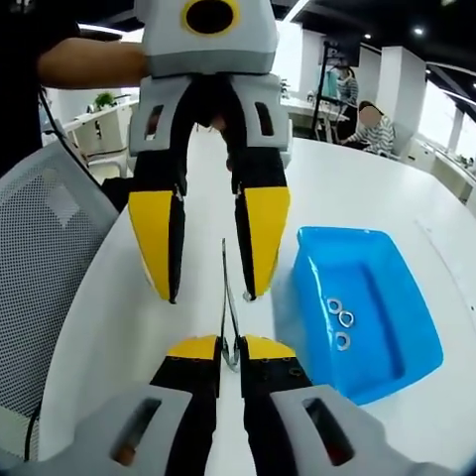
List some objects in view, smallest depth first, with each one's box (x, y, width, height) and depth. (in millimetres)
blue plastic tray: [294, 227, 149, 178], 151 mm
green potted plant: [94, 91, 23, 20], 2384 mm

